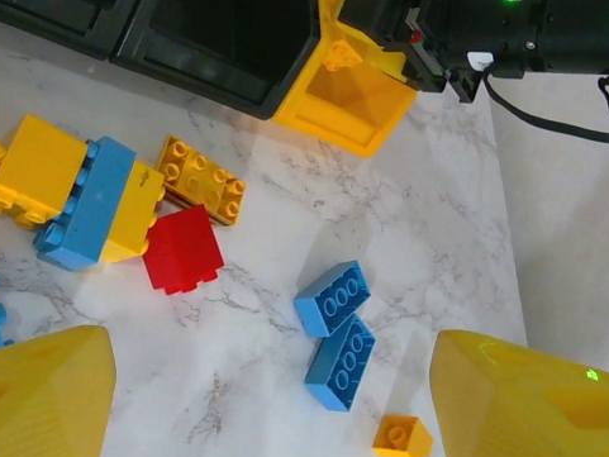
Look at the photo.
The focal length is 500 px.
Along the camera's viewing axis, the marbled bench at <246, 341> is 33 centimetres out.
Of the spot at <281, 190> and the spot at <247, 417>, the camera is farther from the spot at <281, 190>.
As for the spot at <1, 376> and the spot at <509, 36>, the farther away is the spot at <509, 36>.
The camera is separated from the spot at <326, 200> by 42 centimetres.
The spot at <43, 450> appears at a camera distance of 7 centimetres.
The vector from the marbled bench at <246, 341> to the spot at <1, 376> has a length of 26 centimetres.
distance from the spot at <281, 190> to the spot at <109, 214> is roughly 17 centimetres
